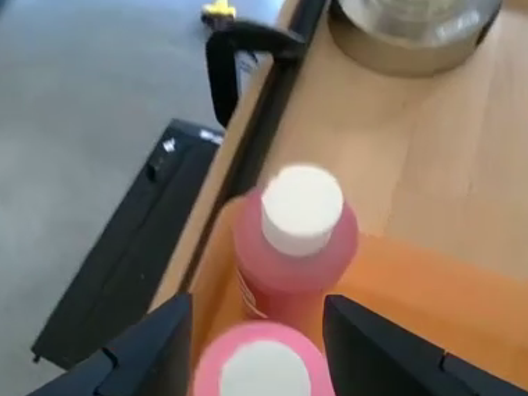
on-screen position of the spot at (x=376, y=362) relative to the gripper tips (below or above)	Below.
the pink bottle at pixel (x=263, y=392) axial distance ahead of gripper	1.2 centimetres.
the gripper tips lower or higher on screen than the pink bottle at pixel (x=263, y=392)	Higher.
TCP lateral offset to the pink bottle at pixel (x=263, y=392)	0.4 centimetres right.
